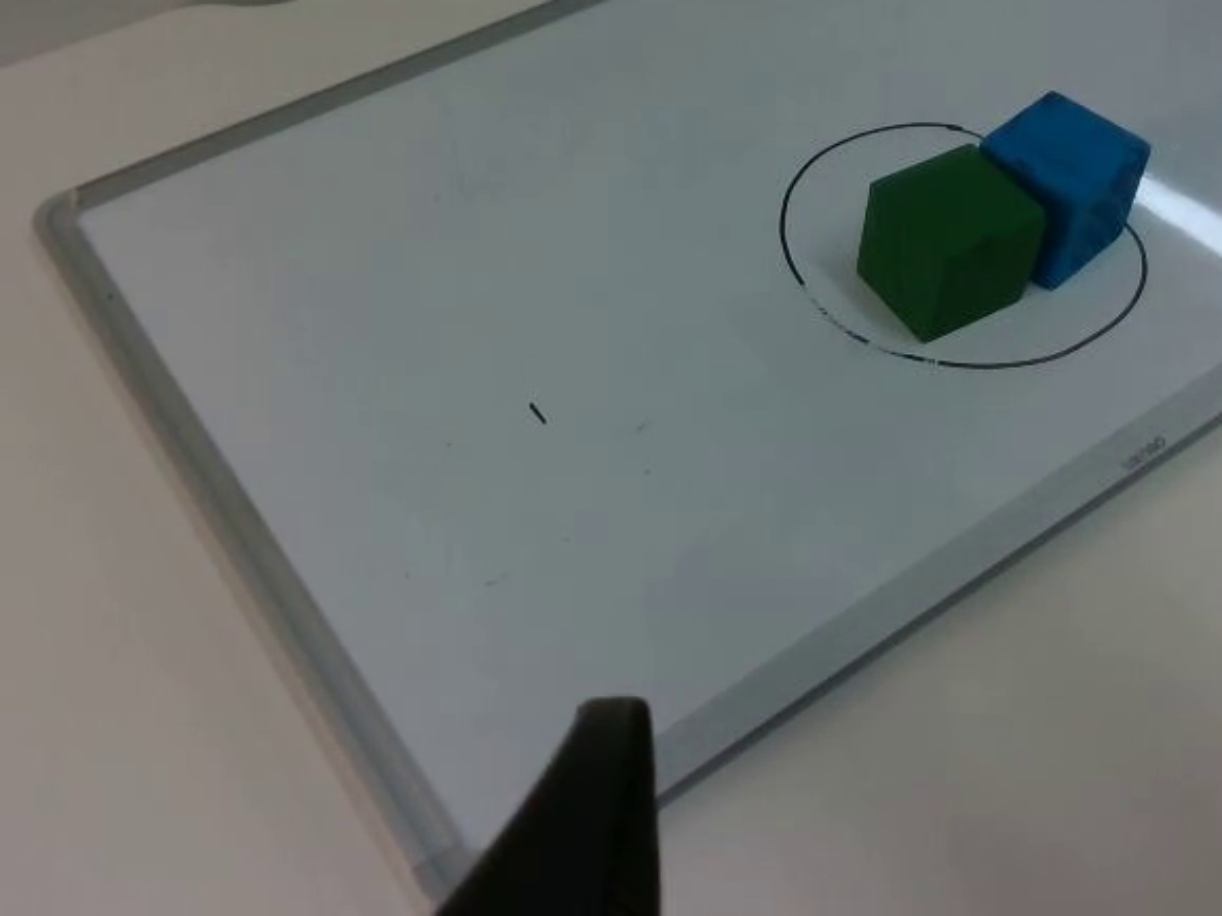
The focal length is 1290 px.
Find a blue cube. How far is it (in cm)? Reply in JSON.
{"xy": [1077, 180], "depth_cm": 50.4}
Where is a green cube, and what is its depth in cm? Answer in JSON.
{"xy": [950, 243], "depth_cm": 48.4}
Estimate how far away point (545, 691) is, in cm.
42.3
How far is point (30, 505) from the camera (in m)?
0.477
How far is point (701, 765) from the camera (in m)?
0.406
